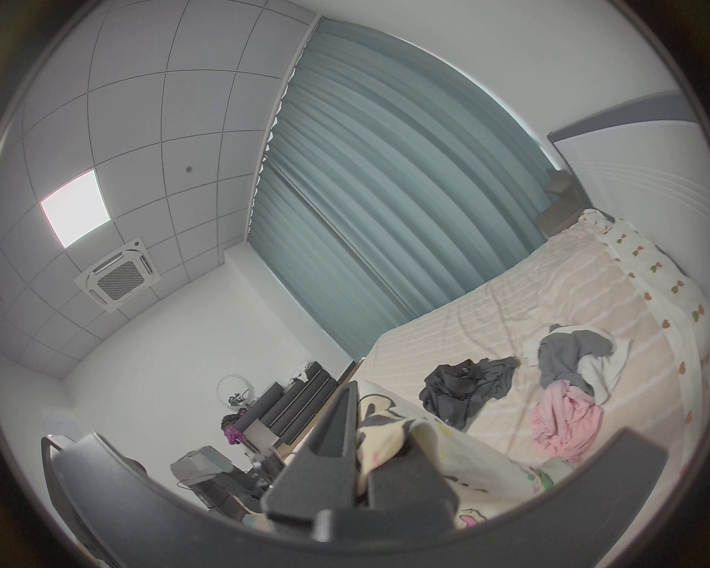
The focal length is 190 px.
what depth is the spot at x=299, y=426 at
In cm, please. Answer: 220.7cm
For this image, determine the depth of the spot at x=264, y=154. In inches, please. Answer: 76.2in
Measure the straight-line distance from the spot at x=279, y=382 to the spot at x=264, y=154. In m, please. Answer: 3.192m
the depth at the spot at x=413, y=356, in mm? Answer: 1125mm
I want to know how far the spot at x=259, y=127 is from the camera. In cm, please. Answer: 159.2cm
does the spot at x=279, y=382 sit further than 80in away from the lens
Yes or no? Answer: Yes
